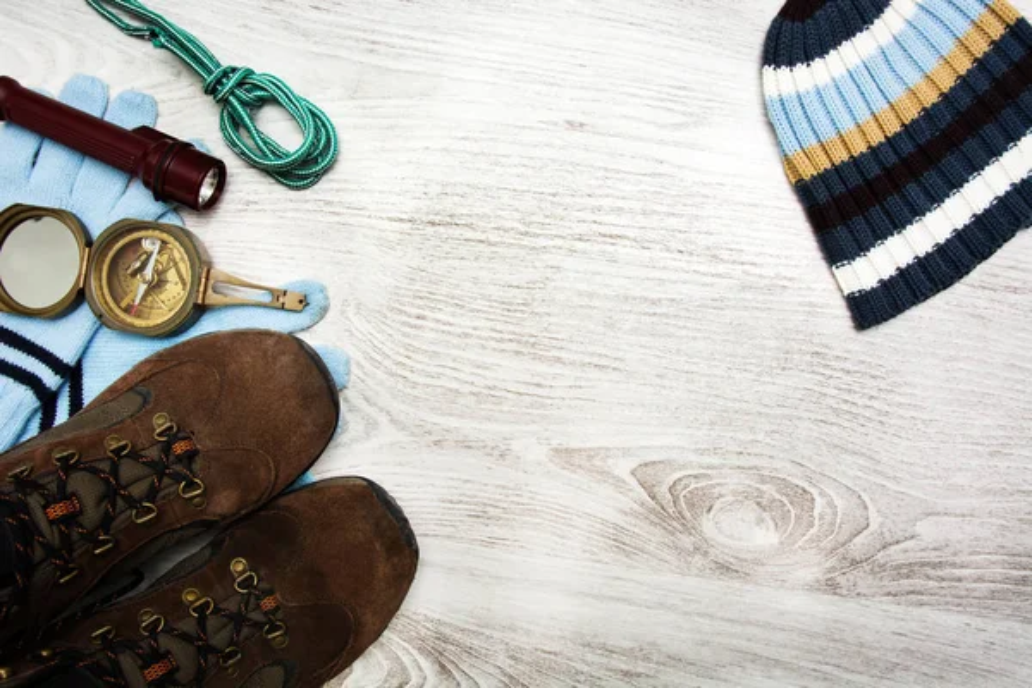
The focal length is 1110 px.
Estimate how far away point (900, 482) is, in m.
0.53
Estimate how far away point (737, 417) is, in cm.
53.6
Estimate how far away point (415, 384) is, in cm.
54.0
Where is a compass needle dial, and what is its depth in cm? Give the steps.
Position in the image: (143, 277)
Endpoints: (133, 227), (155, 327)
Span in pixels = sqrt((155 - 133)**2 + (327 - 227)**2) = 102 px
Physical span ~ 4.8 cm
Distance from the camera = focal length * physical span / span in pixels = 1110 * 4.8 / 102 = 52.2 cm
